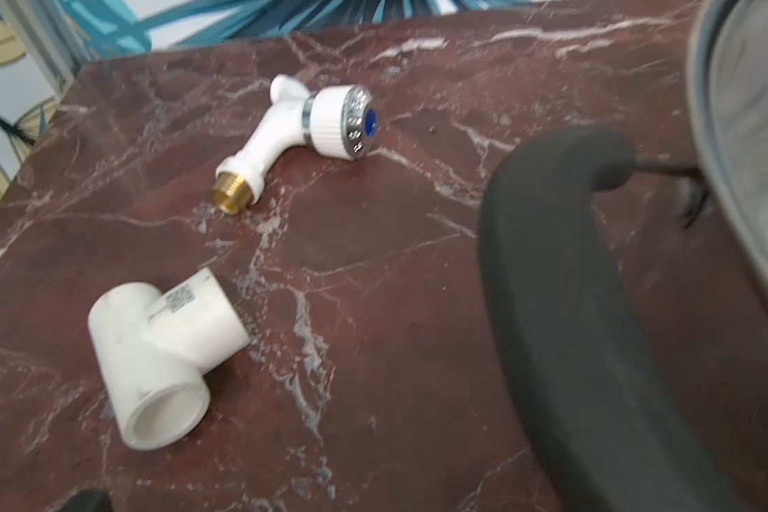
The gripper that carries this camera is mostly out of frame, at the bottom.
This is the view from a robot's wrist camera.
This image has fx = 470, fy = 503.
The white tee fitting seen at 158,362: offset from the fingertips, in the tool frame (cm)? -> Using the gripper's own axes, the move from the fingertips to the white tee fitting seen at 158,362 is 6.9cm to the left, 3.4cm down and 8.1cm forward.
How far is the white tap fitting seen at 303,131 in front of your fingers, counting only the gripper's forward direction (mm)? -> In the pointing direction, the distance still to close between the jaws and the white tap fitting seen at 303,131 is 211mm.
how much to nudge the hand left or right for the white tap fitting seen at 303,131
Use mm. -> In the left-right direction, the white tap fitting seen at 303,131 is displaced from the claw by 18mm to the left.
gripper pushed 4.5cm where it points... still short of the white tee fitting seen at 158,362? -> Yep.
